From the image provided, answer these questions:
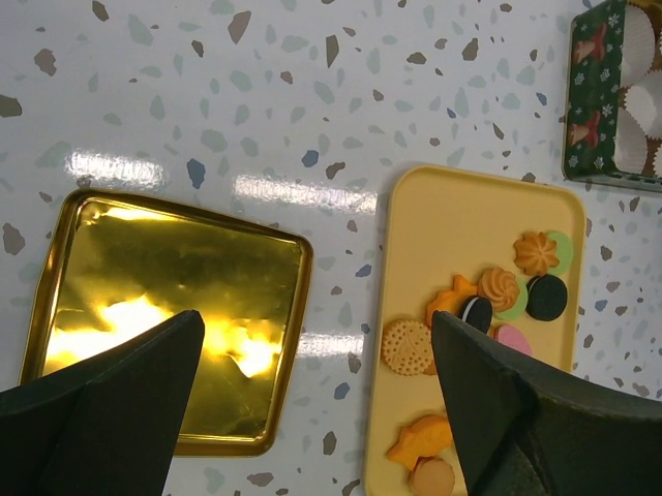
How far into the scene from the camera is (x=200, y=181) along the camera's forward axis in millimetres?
298

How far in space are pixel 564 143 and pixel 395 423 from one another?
323 millimetres

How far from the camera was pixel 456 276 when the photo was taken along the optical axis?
365mm

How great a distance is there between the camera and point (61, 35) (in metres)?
0.266

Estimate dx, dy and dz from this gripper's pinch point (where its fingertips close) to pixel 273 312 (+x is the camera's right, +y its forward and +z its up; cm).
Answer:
(-4.2, 16.9, -2.4)

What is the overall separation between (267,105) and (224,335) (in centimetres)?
18.0

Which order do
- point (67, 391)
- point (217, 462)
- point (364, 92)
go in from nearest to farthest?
point (67, 391) < point (217, 462) < point (364, 92)

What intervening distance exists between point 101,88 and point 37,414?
10.88 inches

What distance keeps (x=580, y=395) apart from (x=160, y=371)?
0.330 ft

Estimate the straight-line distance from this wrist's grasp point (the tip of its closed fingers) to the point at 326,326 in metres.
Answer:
0.190

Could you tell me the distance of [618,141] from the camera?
395 mm

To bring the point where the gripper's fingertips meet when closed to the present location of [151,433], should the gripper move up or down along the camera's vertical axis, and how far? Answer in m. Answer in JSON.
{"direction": "down", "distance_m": 0.023}

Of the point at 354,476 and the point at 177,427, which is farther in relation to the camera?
the point at 354,476

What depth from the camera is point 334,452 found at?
1.120 ft

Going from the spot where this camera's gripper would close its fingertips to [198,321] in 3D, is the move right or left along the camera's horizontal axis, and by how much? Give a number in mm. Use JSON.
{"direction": "left", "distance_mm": 41}

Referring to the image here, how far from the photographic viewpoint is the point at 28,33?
26.1cm

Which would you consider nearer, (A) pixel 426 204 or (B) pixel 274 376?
(B) pixel 274 376

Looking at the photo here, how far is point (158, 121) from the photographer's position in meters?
0.287

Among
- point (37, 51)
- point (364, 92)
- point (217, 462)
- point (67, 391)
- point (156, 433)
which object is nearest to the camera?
point (67, 391)

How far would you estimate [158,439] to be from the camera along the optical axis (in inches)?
4.28

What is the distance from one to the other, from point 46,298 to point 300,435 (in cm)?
21.4

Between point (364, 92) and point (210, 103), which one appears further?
point (364, 92)

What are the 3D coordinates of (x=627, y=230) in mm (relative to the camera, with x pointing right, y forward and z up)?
(322, 443, 23)

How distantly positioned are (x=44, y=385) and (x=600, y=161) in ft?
1.409

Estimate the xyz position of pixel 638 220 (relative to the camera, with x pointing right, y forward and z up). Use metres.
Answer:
(0.339, 0.449, 0.035)

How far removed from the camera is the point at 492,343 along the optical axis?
0.108 meters

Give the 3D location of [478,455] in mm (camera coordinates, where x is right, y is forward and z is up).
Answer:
(36, 101, -52)
